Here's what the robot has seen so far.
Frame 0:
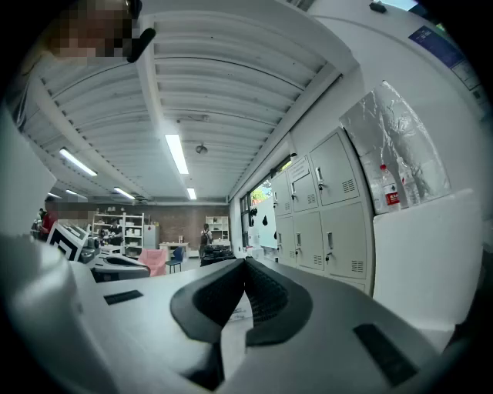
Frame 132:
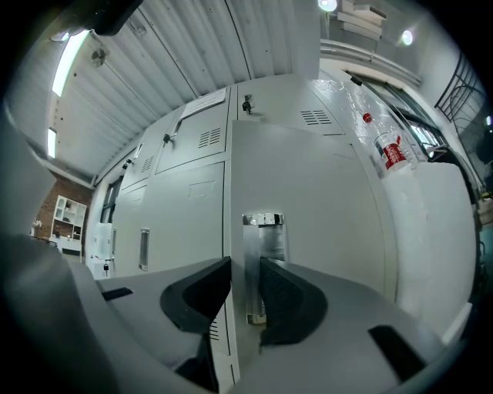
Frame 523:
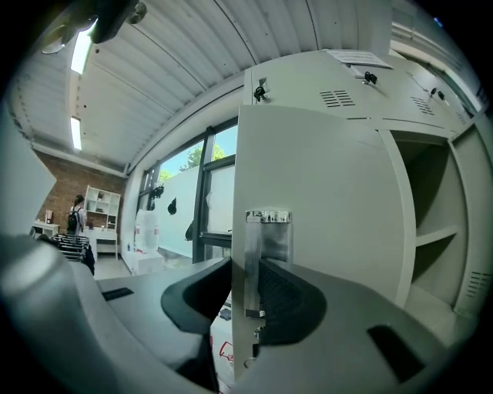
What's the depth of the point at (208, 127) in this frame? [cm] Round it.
158
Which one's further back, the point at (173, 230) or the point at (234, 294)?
point at (173, 230)
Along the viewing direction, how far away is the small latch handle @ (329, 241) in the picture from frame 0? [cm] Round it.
63
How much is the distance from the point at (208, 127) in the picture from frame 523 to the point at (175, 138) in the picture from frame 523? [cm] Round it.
71
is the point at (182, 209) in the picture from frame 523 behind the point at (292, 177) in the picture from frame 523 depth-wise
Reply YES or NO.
YES
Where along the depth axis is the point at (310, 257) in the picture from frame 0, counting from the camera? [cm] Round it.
76
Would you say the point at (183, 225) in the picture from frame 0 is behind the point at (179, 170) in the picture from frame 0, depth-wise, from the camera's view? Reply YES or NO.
YES
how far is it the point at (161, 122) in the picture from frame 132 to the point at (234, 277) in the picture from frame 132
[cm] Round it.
76
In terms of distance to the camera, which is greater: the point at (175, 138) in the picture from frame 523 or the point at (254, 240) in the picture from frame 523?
point at (175, 138) in the picture from frame 523
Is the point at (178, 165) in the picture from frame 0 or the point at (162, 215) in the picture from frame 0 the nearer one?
point at (178, 165) in the picture from frame 0
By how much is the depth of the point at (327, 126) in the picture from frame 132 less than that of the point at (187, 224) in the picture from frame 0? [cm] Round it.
455
